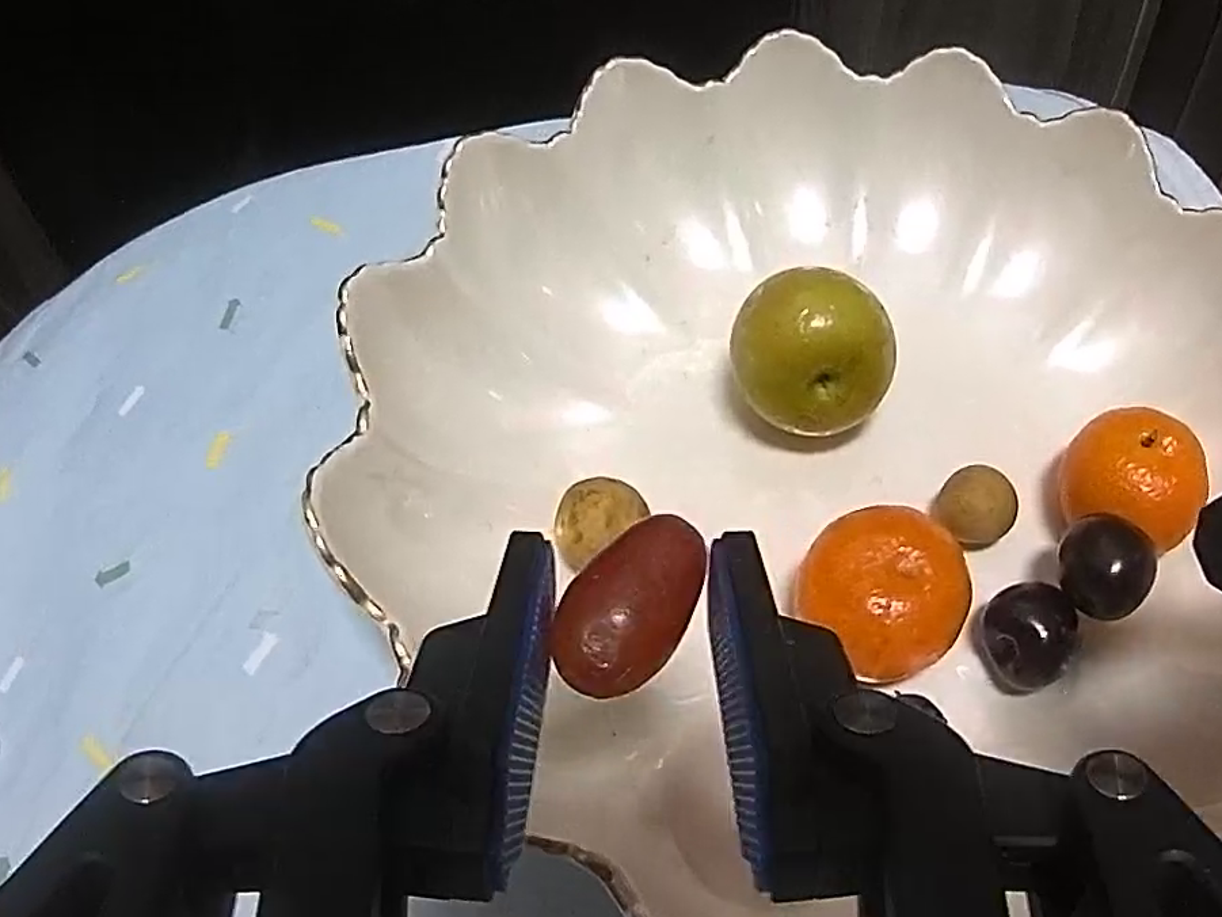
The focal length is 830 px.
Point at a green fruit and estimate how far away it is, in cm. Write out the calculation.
Pixel: (810, 337)
Endpoints: (813, 267), (813, 436)
Apparent size = 436 − 267 = 169 px
True size ≈ 4.7 cm
Distance = focal length × true size / apparent size = 830 × 4.7 / 169 = 23.1 cm
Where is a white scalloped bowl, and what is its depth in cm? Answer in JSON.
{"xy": [545, 349], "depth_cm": 25.4}
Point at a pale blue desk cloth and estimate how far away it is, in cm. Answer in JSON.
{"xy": [115, 588], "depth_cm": 22.4}
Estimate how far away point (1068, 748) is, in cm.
17.7
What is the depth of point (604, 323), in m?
0.27
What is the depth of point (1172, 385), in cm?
23.1
